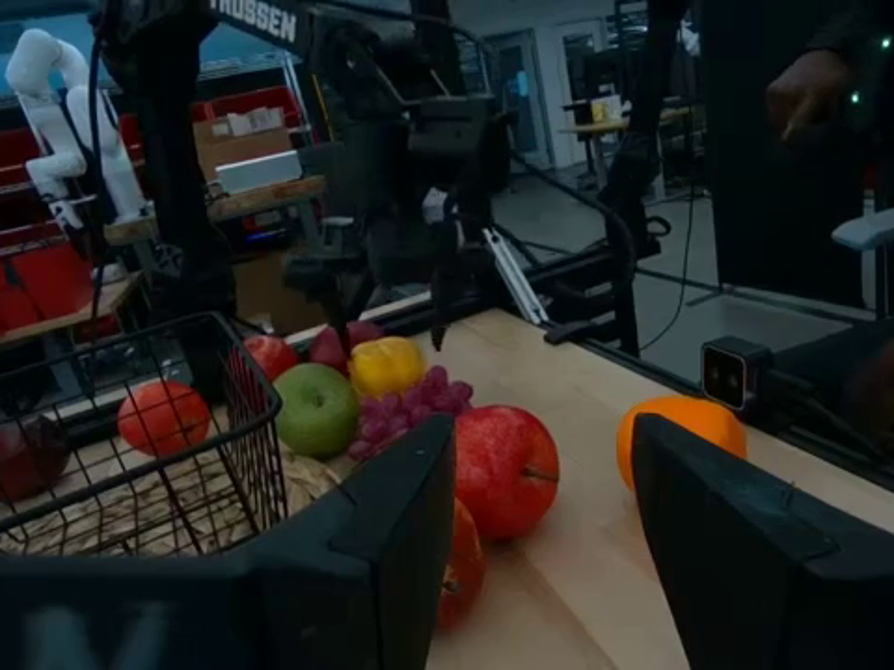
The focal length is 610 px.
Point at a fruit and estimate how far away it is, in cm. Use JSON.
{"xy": [505, 466], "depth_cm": 35.7}
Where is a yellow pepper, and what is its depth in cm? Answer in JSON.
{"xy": [386, 360], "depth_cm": 54.7}
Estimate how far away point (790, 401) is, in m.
0.432
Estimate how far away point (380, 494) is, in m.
0.073
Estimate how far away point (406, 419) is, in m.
0.486
